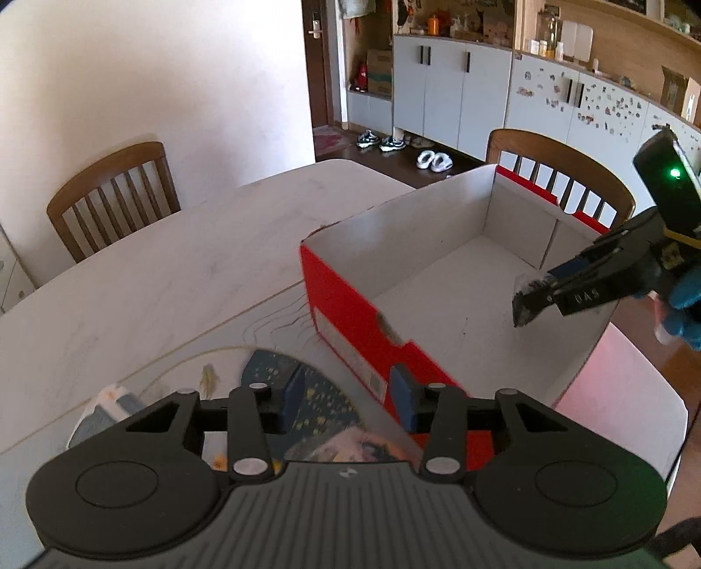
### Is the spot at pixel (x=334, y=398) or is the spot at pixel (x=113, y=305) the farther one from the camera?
spot at pixel (x=113, y=305)

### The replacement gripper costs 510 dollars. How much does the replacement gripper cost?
510 dollars

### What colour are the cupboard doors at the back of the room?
The cupboard doors are white.

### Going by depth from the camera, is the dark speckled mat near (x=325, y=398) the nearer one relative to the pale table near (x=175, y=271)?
yes

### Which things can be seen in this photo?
In view are a table, an open box, wooden chairs, cupboards, some shoes on the floor and parts of a robot.

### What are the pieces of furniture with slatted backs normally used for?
They are normally used for sitting on.

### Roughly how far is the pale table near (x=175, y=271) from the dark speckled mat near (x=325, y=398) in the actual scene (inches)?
11.1

